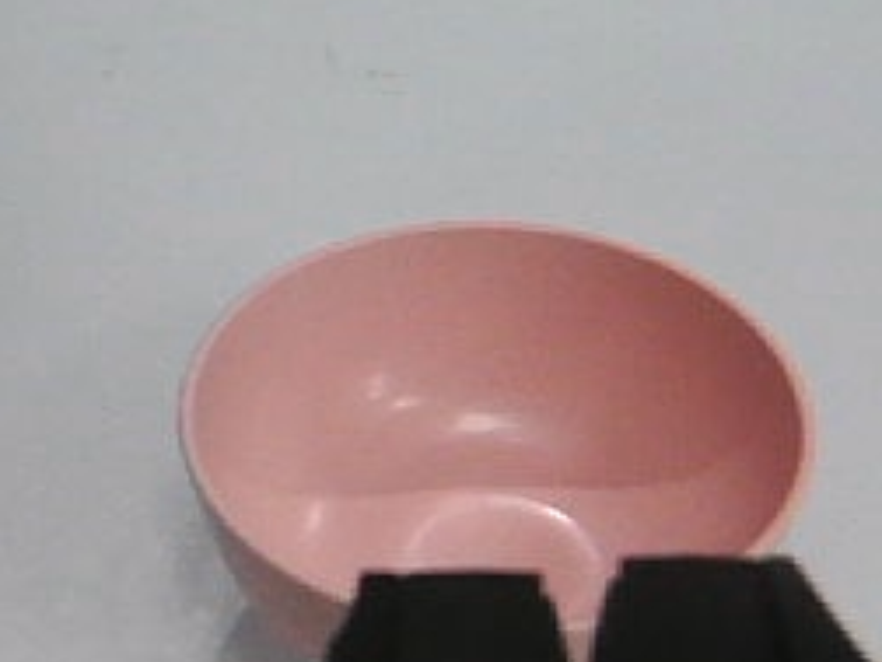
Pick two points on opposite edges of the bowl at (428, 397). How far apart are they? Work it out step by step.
Actual span ≈ 13.0 cm
Opposite edges: (179, 430), (809, 447)
Span in pixels = √((809 − 179)² + (447 − 430)²) = 630 px
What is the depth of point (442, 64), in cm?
60.7
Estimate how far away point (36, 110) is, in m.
0.558
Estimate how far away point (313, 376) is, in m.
0.400
